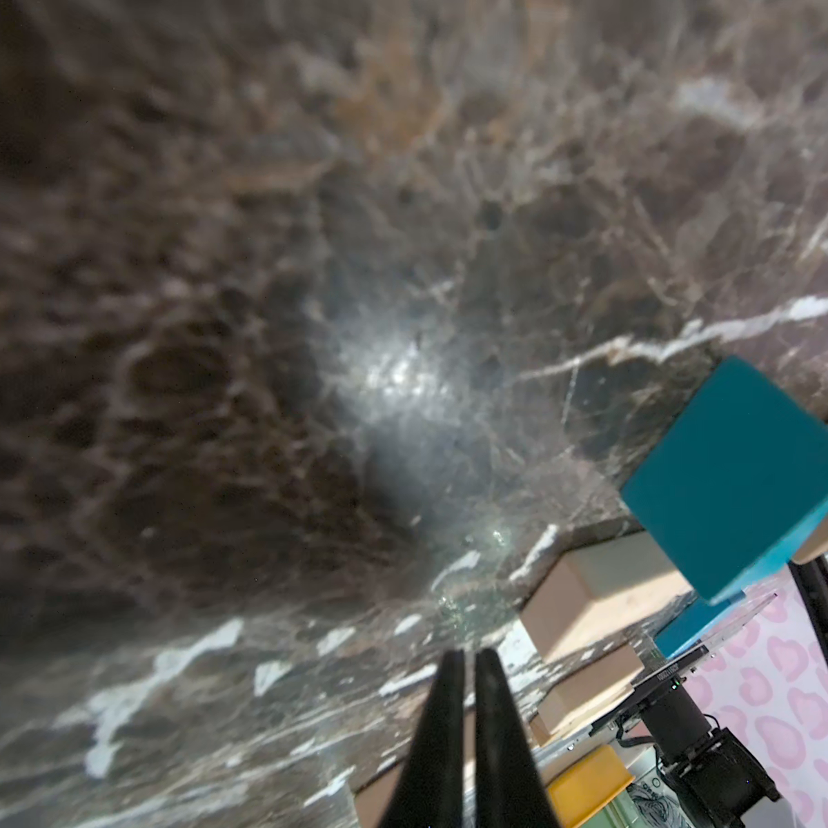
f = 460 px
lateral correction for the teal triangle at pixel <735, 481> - right by 5 centimetres
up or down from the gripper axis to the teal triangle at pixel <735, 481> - up
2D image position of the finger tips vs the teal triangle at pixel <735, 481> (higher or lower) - lower
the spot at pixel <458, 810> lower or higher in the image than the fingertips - lower
